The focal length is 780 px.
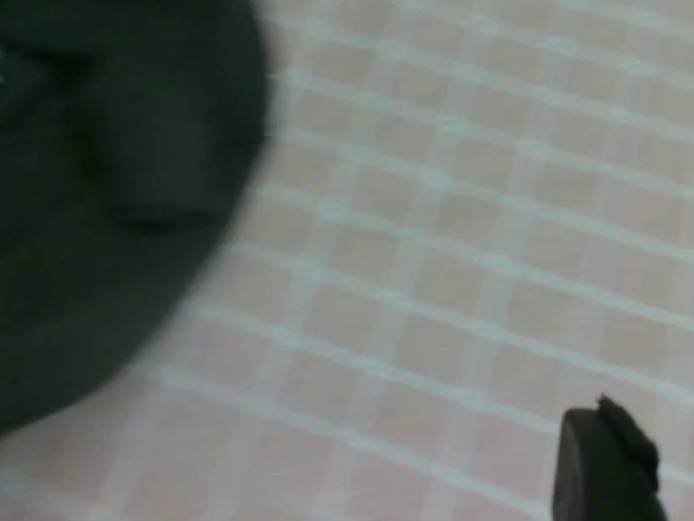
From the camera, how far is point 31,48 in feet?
1.405

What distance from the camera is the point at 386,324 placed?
15.07 inches

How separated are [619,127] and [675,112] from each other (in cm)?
3.4

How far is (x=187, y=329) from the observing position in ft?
1.263

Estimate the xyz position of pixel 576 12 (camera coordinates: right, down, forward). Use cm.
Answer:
(13.6, -14.7, 45.6)

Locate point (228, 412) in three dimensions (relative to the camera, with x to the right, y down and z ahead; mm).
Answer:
(-55, 71, 369)

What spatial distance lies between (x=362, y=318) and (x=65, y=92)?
20.0 centimetres

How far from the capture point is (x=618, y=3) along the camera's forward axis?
0.458 m

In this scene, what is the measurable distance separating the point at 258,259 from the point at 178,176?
0.057 m

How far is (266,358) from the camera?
1.239 feet

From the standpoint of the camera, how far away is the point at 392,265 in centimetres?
39.5

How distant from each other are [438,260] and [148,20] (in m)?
0.210

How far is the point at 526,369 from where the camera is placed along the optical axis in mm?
373

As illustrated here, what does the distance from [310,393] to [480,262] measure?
0.108 metres

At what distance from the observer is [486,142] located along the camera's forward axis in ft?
1.388

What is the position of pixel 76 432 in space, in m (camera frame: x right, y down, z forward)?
(-0.125, 0.080, 0.368)

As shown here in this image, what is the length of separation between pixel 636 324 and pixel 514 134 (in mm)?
121

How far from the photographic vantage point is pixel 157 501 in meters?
0.355
